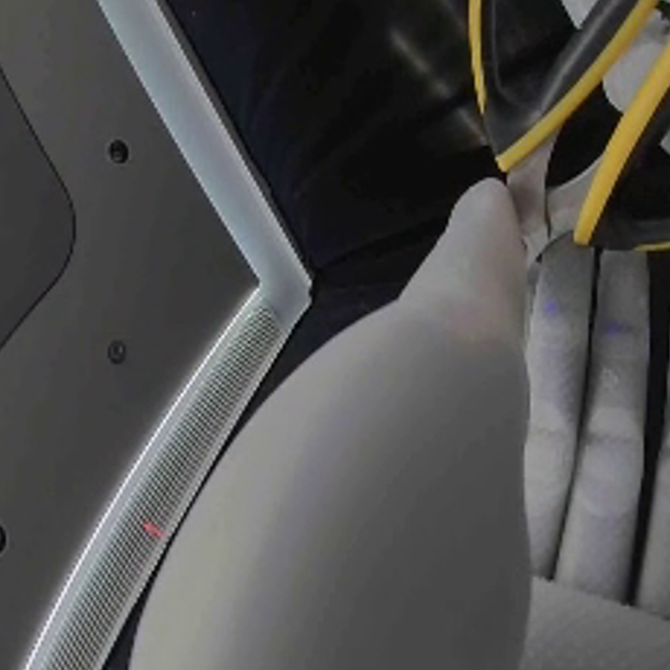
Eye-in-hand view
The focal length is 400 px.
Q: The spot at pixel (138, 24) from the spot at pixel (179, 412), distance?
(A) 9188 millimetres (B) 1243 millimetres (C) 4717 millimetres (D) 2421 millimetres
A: B
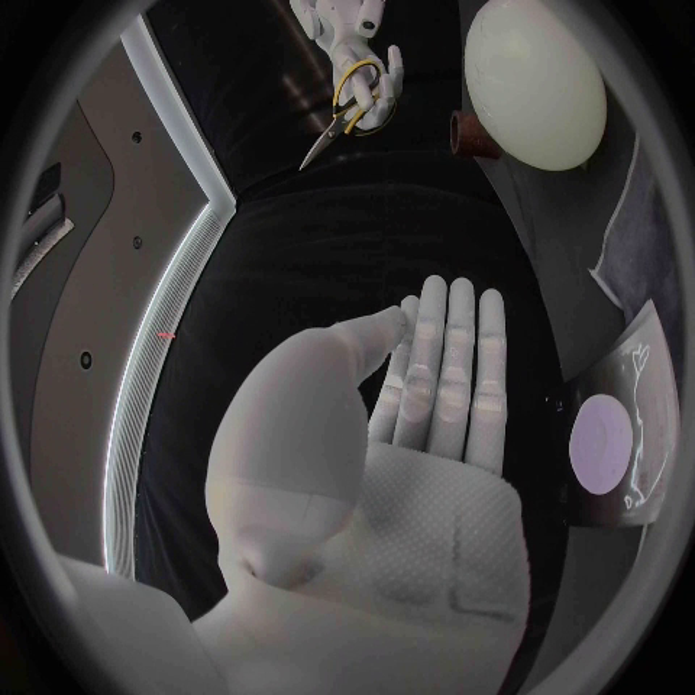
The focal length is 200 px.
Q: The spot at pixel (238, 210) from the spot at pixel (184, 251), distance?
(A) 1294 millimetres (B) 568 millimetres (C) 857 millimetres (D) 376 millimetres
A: B
